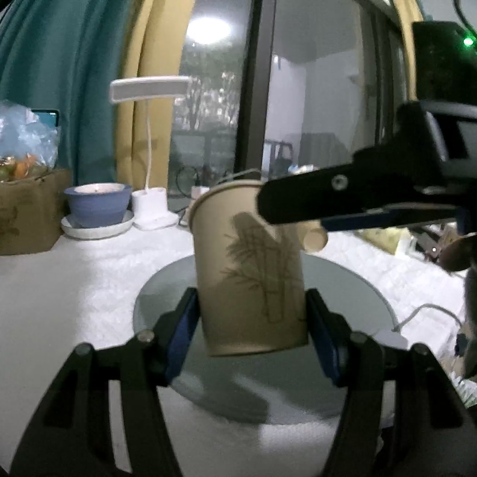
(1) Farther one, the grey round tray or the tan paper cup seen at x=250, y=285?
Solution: The grey round tray
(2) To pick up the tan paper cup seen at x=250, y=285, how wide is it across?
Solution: About 5.0 cm
